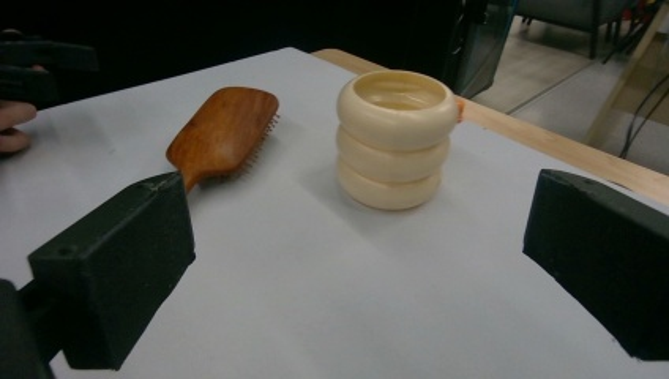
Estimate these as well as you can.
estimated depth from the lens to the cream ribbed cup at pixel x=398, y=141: 0.27 meters.
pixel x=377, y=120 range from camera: 0.26 meters.
